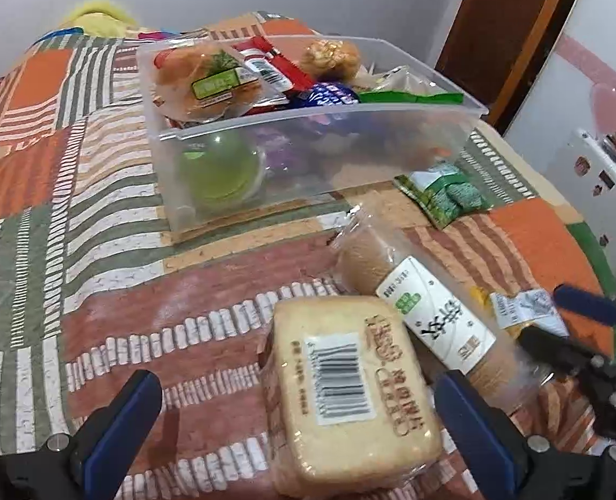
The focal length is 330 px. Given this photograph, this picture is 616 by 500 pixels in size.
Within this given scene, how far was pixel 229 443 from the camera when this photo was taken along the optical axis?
118 mm

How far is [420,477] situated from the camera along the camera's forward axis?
0.11m

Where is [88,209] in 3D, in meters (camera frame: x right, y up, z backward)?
(-0.163, 0.034, -0.208)

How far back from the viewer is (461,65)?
5.902 ft

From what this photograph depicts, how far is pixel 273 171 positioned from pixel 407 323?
0.12m

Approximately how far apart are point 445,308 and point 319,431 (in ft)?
0.27

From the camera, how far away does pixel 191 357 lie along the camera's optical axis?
146 millimetres

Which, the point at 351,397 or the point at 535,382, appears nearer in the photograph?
the point at 351,397

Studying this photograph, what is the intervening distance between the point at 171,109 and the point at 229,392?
0.17 metres

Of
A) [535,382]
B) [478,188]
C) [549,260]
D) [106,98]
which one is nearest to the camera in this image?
[535,382]

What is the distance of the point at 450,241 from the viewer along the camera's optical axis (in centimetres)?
21.7

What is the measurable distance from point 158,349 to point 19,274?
0.14 meters

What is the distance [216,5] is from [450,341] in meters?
1.69

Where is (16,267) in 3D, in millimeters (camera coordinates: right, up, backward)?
(-213, -6, -172)

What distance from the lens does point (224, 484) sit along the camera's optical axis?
10.6 cm

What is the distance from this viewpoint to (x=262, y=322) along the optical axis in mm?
163

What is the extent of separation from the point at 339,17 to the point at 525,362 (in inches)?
77.52

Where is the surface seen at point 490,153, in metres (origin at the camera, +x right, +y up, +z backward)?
(0.192, 0.106, -0.304)

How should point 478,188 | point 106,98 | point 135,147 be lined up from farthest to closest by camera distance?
point 106,98
point 478,188
point 135,147

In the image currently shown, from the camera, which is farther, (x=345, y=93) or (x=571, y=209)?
(x=571, y=209)

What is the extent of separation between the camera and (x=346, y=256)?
0.550ft

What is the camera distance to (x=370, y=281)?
6.23 inches

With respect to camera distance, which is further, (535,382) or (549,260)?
(549,260)
